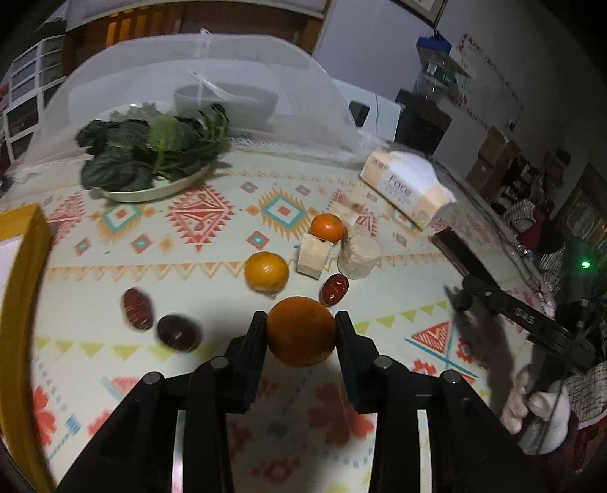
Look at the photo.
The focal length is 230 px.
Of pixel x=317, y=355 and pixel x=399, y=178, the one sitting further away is pixel x=399, y=178.
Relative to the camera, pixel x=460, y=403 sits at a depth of 5 centimetres.
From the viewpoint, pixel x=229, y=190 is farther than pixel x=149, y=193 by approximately 6 centimetres.
